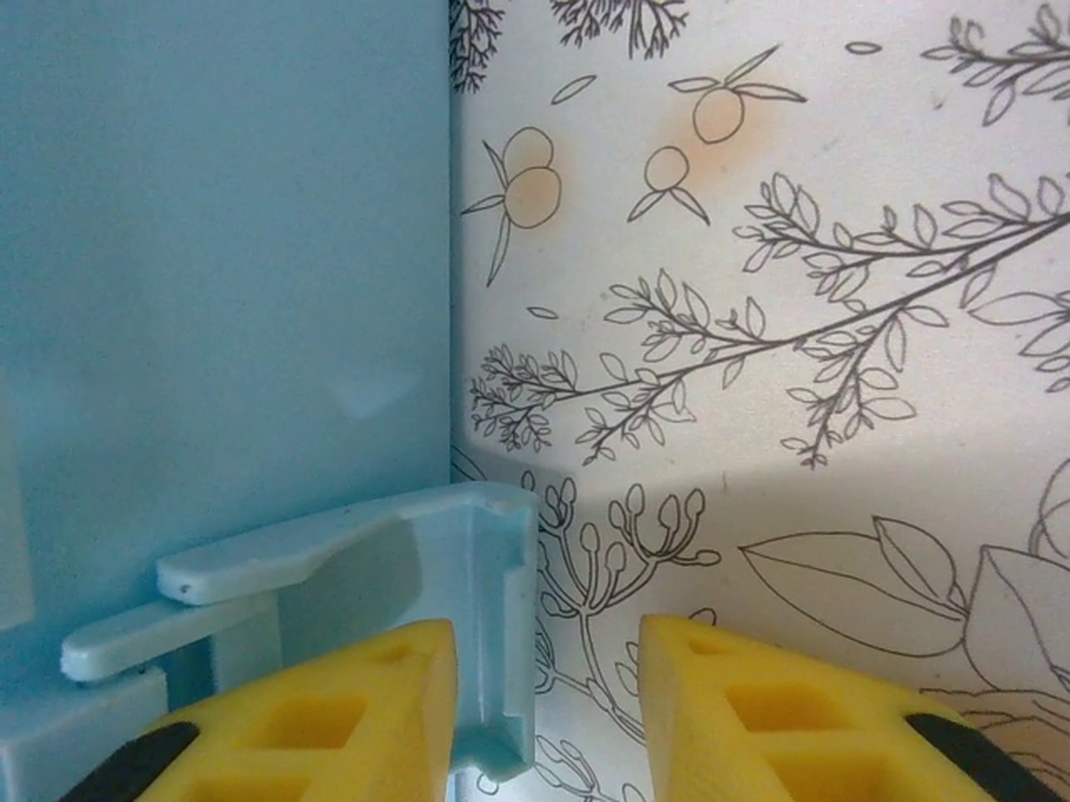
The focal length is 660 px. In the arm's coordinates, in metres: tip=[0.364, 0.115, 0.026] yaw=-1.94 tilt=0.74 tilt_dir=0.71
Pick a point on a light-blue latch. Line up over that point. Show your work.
Light-blue latch: pixel (477, 570)
Spot straight below the gripper: (600, 616)
Gap right in the image ≈ -0.015 m
Gap up in the image ≈ 0.007 m
Image right, in the arm's axes = (cos(yaw), sin(yaw)) = (cos(-1.94), sin(-1.94)) = (-0.361, -0.933)
Image up, in the arm's axes = (-sin(yaw), cos(yaw)) = (0.933, -0.361)
Move = gap right × image right + gap up × image up = -0.015 × (-0.361, -0.933) + 0.007 × (0.933, -0.361) = (0.012, 0.011) m
New position = tip + move = (0.364, 0.115) + (0.012, 0.011) = (0.376, 0.126) m
Distance to move = √(0.012² + 0.011²) = 0.016 m
Lined up to begin with (within 0.02 m)? 0.016 < 0.02, so yes
